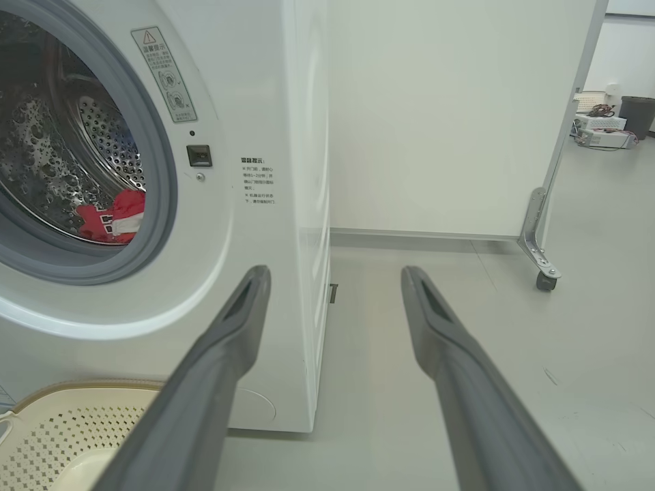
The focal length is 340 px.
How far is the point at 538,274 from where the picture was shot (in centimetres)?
86.6

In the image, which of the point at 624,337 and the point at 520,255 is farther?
the point at 520,255

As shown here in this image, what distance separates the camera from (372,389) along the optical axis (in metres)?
0.608

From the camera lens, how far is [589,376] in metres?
0.635

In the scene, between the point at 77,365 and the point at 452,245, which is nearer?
the point at 77,365

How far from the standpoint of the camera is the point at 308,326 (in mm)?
422

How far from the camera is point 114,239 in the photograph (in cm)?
44.2

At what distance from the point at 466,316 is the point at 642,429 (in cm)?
34.4

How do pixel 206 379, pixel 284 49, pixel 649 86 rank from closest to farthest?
pixel 206 379, pixel 284 49, pixel 649 86

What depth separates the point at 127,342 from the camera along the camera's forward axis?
16.50 inches

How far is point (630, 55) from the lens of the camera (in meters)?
2.238

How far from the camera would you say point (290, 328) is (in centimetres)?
39.5

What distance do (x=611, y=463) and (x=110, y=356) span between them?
2.436 ft

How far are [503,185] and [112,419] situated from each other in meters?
0.965

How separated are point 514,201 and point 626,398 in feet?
1.658

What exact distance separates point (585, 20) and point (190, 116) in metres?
0.825

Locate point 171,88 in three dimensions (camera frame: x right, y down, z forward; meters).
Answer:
(-0.132, -0.133, 0.278)

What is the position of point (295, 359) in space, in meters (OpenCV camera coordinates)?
(-0.040, 0.144, 0.423)

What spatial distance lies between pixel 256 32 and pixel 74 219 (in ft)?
1.331

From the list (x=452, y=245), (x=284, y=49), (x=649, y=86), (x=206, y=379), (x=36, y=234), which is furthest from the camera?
(x=649, y=86)

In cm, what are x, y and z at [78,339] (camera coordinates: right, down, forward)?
(-32.3, 12.3, 42.2)

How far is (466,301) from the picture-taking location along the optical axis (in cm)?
82.9

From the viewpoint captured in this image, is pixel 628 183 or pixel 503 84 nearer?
pixel 503 84
